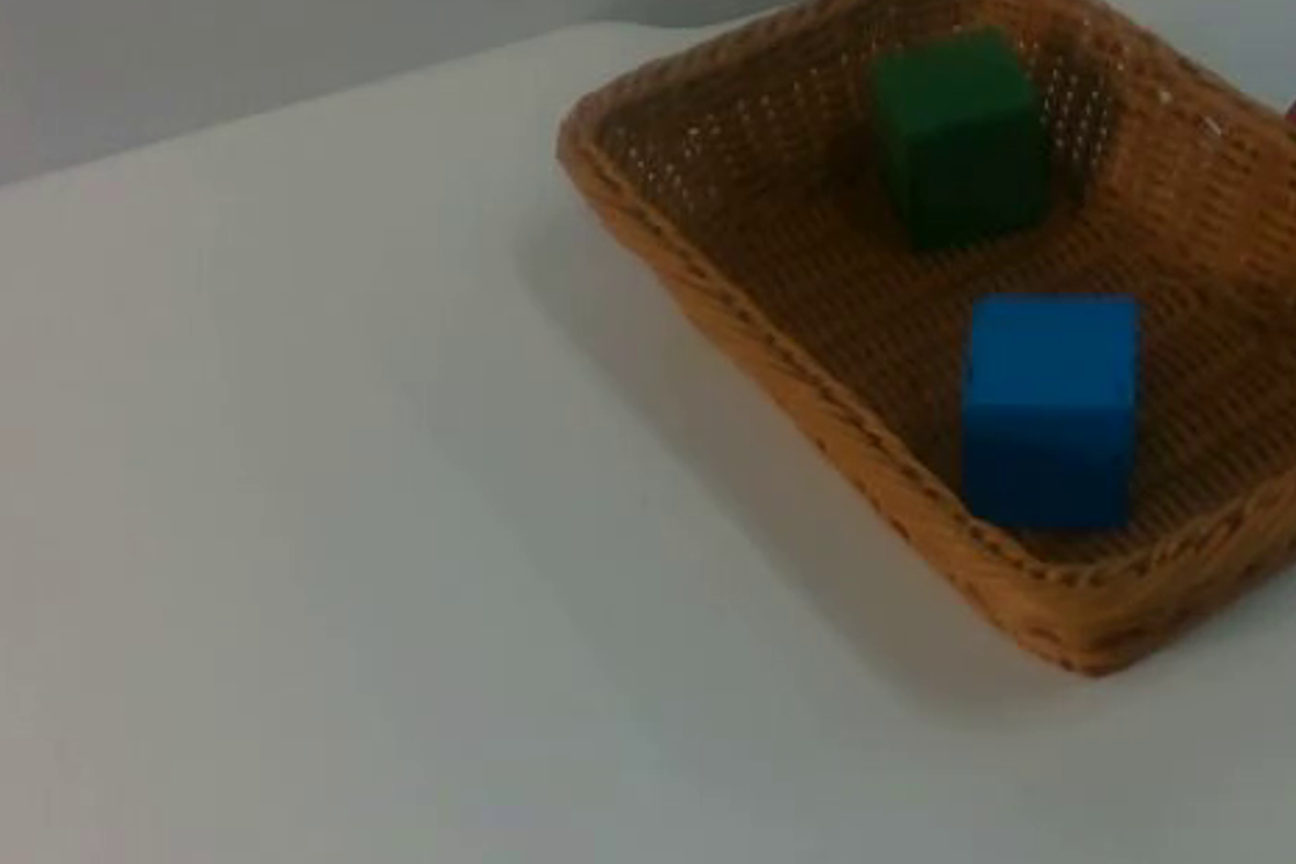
Quick one: is the green cube at <960, 132> under 0.1 m wide? (Y/N)
Y

Q: distance between the blue cube at <1052, 388> and the green cube at <960, 132>? Answer in a sentence.
The 3D distance between the blue cube at <1052, 388> and the green cube at <960, 132> comes to 0.135 m.

Which of the green cube at <960, 132> and the blue cube at <1052, 388> is at the greater distance from the camera? Answer in a sentence.
Depth comparison of the green cube at <960, 132> and the blue cube at <1052, 388>: the farther is the green cube.

